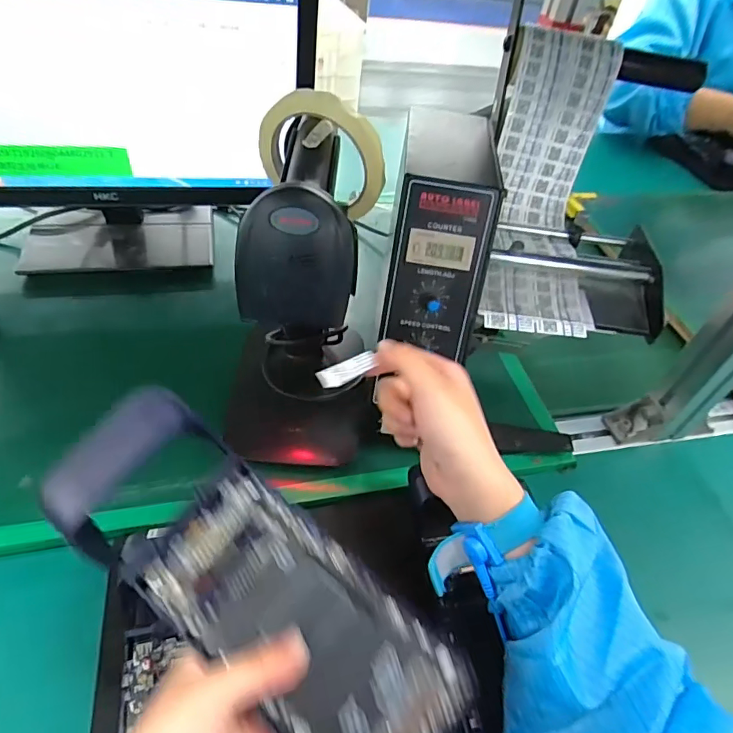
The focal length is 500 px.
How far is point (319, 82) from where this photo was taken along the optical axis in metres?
1.319

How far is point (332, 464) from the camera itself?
1.447 feet

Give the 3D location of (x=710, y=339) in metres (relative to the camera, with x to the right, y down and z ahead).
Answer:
(0.306, -0.024, 0.447)

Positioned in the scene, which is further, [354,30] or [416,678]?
[354,30]

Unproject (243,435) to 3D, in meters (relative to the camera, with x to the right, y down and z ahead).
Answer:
(-0.112, 0.063, 0.458)

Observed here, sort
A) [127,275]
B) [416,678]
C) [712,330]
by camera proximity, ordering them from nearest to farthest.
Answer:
[416,678], [712,330], [127,275]

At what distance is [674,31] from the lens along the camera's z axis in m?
1.013

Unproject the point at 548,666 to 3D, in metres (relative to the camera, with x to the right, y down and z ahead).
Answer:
(0.093, 0.153, 0.256)

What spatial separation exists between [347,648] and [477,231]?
0.911 ft

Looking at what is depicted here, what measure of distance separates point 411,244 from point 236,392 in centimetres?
22.7

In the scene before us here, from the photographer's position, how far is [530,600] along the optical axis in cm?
28.2

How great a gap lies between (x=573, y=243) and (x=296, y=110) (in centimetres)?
25.5

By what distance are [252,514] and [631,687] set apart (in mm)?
220

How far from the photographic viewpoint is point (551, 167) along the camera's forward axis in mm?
436

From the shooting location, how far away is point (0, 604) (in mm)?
610

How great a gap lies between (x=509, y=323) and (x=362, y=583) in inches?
8.93

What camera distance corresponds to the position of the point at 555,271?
41.6cm

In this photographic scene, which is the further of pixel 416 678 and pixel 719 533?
pixel 719 533

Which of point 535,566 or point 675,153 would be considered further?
point 675,153

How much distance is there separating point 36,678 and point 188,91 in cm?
69.6

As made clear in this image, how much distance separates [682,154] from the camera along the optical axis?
113.9 centimetres

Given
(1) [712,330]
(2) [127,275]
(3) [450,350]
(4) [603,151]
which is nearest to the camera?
(3) [450,350]

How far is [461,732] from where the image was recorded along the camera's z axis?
1.040 feet
